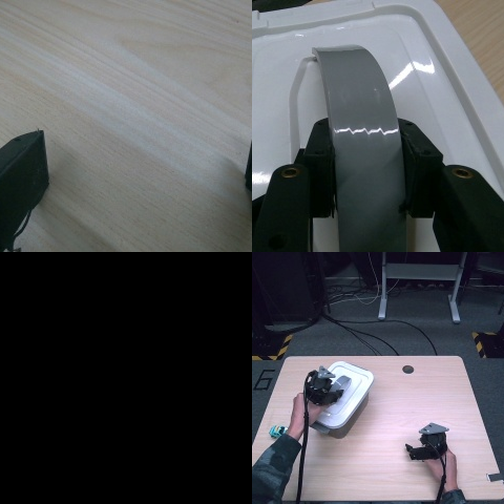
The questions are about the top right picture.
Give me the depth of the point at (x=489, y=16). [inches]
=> 15 inches
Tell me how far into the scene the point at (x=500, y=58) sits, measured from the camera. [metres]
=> 0.33 metres
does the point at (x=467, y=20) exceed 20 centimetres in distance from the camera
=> yes
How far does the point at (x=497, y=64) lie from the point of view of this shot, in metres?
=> 0.32 metres
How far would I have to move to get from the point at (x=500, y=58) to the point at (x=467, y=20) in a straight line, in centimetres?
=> 8 centimetres
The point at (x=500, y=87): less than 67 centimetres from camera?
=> yes
